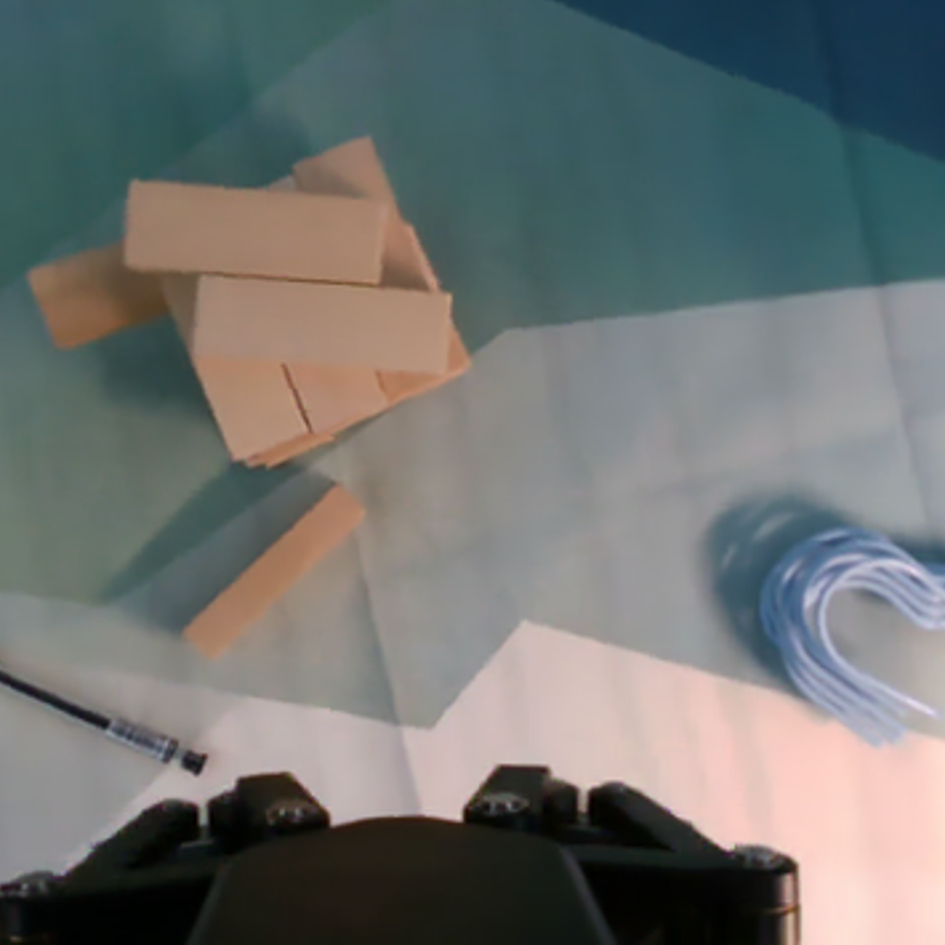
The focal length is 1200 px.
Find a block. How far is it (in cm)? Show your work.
Position in the image: (331, 520)
Edges: (196, 649), (354, 498)
Size in the image = sqrt((354 - 196)^2 + (649 - 498)^2) = 219 px
Real size ≈ 7.6 cm
Distance = focal length * real size / size in the image = 1200 * 7.6 / 219 = 41.6 cm
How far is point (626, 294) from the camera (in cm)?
44.5
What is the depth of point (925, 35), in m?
0.445
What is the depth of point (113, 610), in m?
0.444
